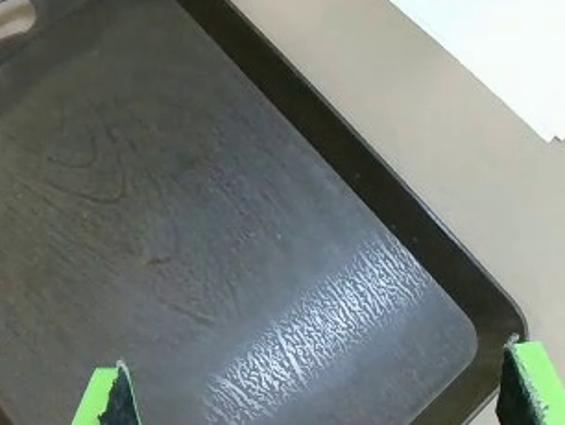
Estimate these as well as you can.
What's the depth of the surface at (534, 254) in this frame? Give it in inches.

About 16.4 inches

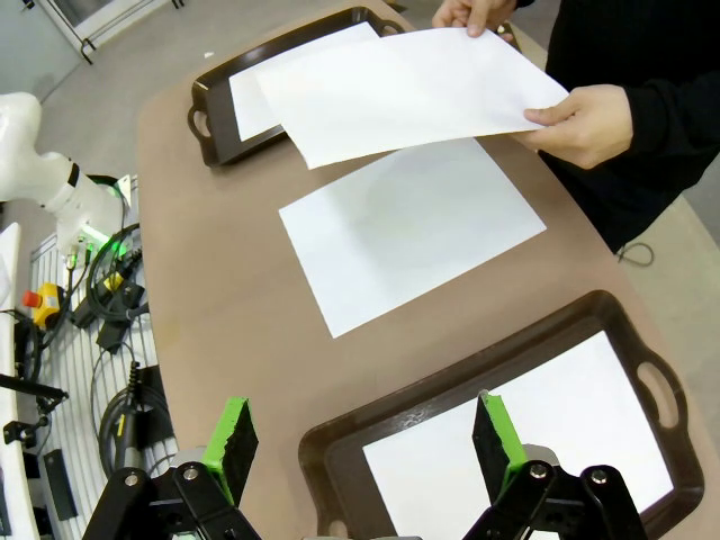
What's the depth of the surface at (392, 374) in this frame? Give it in inches.

About 17.4 inches

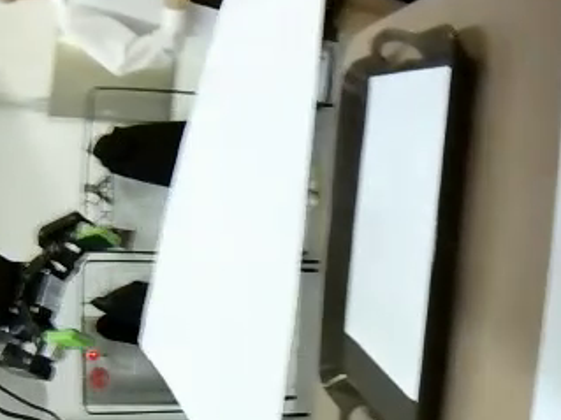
What's the depth of the surface at (44, 285) in this frame? Give it in inches.

About 21.5 inches

